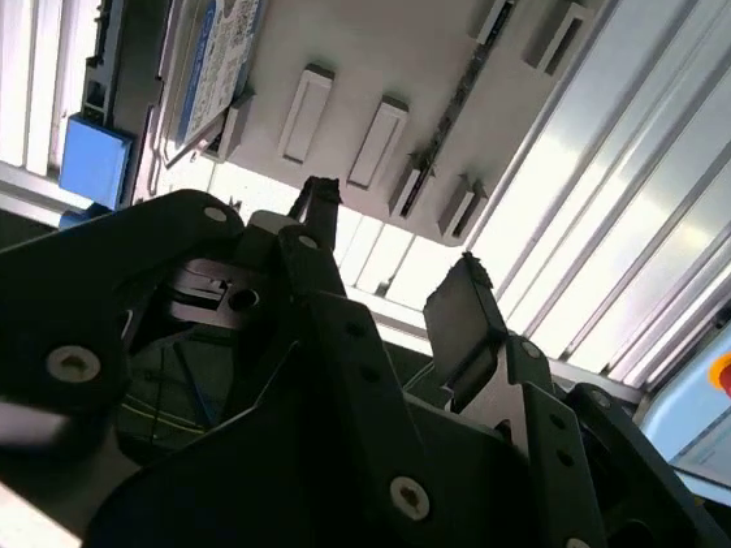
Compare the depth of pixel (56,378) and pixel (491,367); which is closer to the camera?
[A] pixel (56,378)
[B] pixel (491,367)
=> [A]
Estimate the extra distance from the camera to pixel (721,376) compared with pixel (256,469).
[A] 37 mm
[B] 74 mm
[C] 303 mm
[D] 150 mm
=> [C]
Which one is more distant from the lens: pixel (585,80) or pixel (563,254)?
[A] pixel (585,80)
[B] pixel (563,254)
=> [B]
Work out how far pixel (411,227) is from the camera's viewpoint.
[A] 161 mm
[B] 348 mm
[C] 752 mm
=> [B]
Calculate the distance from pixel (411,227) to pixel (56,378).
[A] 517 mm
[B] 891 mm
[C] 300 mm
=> [C]
